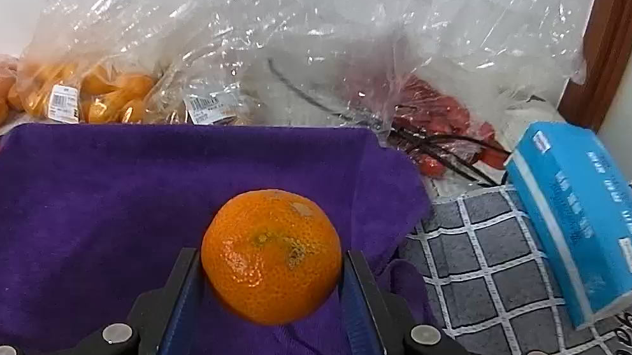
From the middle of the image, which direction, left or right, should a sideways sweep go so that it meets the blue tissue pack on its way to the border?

right

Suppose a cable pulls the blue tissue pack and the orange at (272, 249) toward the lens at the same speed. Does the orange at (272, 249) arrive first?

yes

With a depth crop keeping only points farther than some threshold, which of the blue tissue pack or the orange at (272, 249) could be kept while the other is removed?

the blue tissue pack

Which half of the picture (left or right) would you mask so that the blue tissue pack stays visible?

left

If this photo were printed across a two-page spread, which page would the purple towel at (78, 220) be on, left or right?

left

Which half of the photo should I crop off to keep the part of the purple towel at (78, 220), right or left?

right

